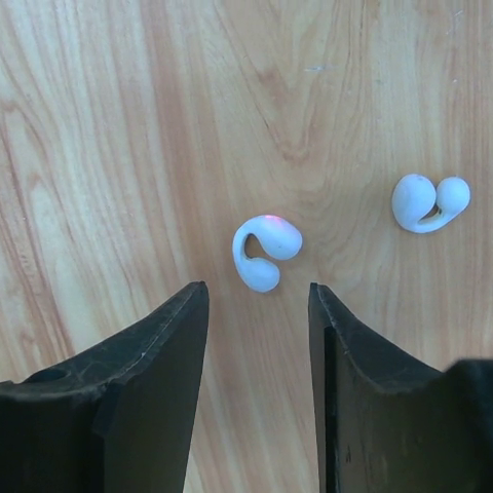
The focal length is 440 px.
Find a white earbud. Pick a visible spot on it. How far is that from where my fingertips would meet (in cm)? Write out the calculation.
Where the fingertips would meet: at (253, 297), depth ~ 14.9 cm
White earbud: at (276, 233), depth ~ 16.0 cm
Forward = object depth - fingertip depth = 16.0 - 14.9 = 1.1 cm
Right of the fingertips ~ 0.8 cm
Down from the fingertips ~ -2.2 cm
Total distance = sqrt(forward**2 + right**2 + down**2) = sqrt(1.1**2 + 0.8**2 + (-2.2)**2) = 2.6 cm
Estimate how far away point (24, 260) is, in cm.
15.9
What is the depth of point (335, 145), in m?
0.158
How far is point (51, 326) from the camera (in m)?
0.167
